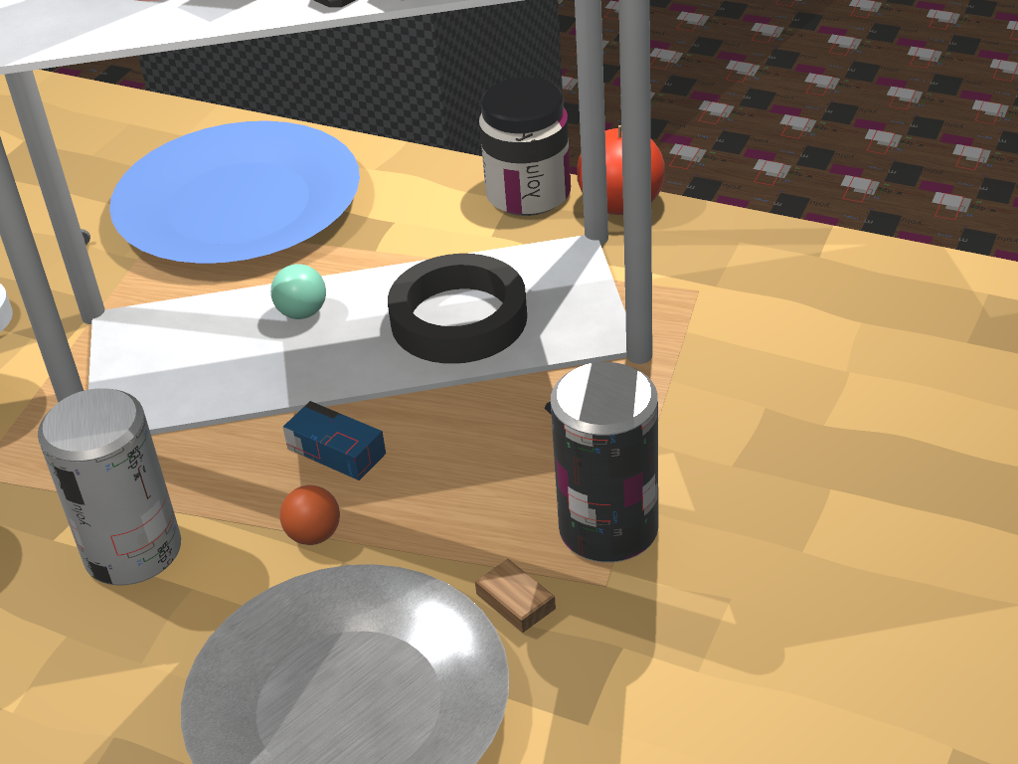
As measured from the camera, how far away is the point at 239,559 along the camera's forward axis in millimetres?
1038

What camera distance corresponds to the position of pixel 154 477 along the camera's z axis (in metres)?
0.99

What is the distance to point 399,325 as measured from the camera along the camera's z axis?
3.836 feet

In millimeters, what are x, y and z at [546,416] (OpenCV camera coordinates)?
(27, 25, 1123)

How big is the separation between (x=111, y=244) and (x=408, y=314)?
307 millimetres

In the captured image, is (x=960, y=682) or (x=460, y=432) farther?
(x=460, y=432)

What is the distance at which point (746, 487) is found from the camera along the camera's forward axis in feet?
3.46

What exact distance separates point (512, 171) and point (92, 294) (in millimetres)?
350

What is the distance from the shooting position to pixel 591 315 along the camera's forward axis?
119.8 centimetres

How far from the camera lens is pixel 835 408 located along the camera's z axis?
111.0cm

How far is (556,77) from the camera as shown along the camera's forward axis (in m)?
2.86

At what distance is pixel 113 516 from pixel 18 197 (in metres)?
0.21

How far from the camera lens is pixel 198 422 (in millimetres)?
1136

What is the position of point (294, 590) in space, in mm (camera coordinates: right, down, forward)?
(-136, 133, 991)

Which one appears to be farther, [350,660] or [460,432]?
[460,432]

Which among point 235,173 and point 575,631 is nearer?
point 575,631

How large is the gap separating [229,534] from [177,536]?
0.118 ft

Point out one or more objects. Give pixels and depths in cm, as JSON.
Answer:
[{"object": "plate", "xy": [235, 192], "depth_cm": 136.1}, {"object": "ball", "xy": [309, 514], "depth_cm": 101.6}]
